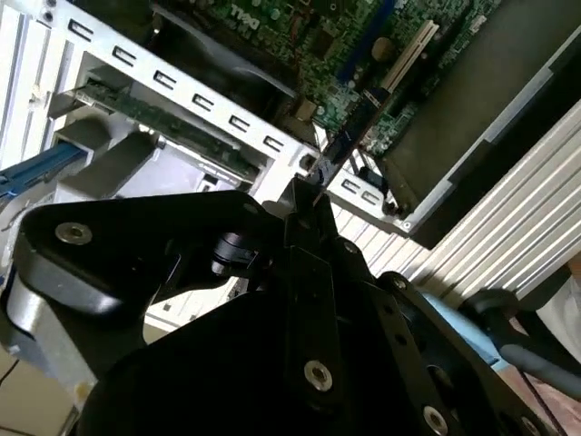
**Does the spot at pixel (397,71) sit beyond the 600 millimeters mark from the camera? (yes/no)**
no

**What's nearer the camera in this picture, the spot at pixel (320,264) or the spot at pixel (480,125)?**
spot at pixel (320,264)

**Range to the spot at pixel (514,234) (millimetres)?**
434

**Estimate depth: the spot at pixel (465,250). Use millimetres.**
446

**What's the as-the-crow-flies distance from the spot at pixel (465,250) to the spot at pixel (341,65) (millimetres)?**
275

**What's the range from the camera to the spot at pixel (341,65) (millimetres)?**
330

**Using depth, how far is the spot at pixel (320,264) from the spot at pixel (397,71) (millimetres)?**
278

